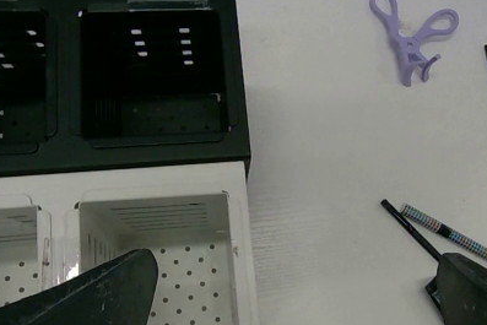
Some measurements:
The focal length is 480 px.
- In image terms, is the organizer at 69,79 left of the end effector?
1) No
2) Yes
- 2
- Question for the scene: gripper goes 20 cm ahead in its facing direction — is the organizer at 69,79 still beyond it?
1) Yes
2) No
- 2
